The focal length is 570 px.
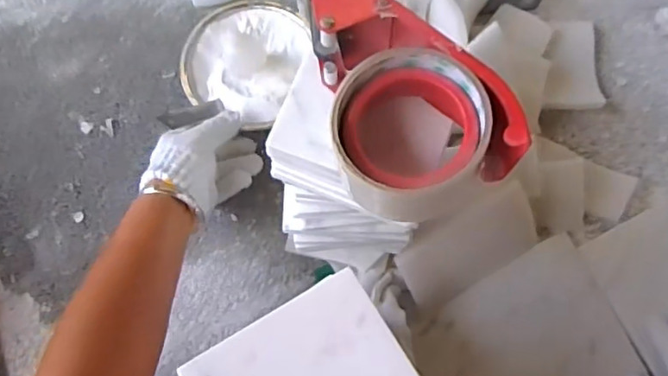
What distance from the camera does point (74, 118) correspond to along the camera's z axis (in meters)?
0.666

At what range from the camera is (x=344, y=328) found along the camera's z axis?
28.2cm

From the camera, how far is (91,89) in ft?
2.221

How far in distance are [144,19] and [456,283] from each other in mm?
470

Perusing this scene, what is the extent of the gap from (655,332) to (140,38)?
0.645 m

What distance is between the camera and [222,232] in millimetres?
613

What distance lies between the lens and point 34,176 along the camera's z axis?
2.125ft

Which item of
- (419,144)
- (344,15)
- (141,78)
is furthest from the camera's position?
(141,78)

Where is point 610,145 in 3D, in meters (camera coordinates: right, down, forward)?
(0.310, -0.046, 0.634)

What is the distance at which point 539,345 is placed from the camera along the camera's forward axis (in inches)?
21.62

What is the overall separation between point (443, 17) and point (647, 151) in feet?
0.902

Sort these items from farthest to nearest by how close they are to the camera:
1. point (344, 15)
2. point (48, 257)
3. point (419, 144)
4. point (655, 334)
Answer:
point (48, 257) → point (655, 334) → point (419, 144) → point (344, 15)

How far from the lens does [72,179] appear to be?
642 millimetres

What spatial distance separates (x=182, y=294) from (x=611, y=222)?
462 mm

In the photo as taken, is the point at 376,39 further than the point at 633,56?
No

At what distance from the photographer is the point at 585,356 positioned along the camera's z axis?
547 mm

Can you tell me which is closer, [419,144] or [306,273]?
[419,144]

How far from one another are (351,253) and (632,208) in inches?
12.33

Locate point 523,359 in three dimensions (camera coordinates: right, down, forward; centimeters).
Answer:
(18.9, 17.0, 54.5)

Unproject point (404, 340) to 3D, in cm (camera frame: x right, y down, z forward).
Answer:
(6.5, 14.0, 51.0)

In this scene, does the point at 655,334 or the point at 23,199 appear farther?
the point at 23,199

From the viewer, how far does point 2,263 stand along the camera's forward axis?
614 millimetres

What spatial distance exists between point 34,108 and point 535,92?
0.558 m
